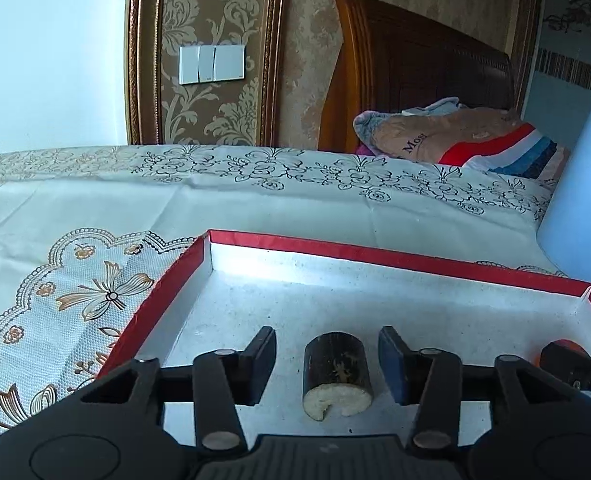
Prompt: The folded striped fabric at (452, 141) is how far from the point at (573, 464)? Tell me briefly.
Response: About 42.3 in, straight-line.

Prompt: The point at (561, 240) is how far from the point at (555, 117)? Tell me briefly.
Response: About 136.0 in, straight-line.

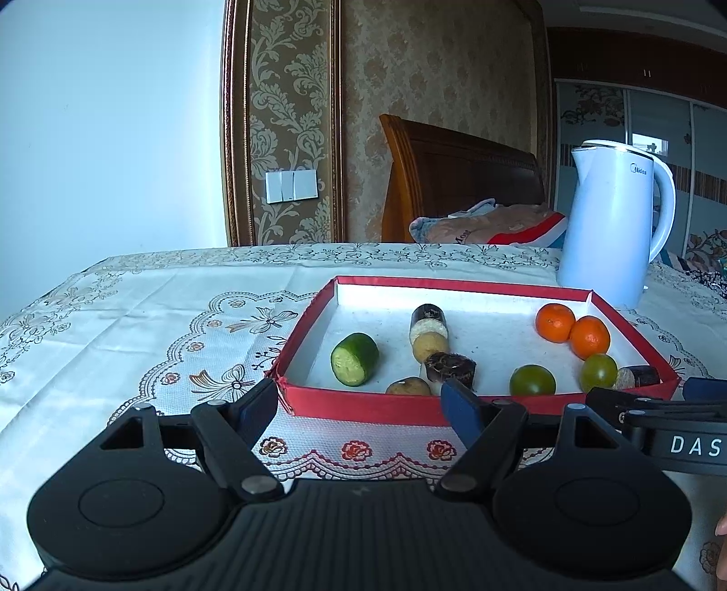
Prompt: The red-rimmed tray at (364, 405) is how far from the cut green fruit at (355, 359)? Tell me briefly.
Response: About 1.7 in, straight-line.

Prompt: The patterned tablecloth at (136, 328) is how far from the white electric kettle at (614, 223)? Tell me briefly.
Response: About 24.8 in, straight-line.

